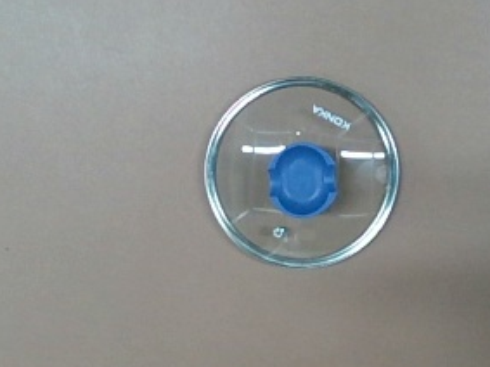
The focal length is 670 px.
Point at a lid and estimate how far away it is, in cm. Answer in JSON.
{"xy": [302, 165], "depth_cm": 55.0}
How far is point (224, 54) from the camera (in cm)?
59.2
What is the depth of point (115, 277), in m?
0.633
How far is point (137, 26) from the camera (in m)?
0.589
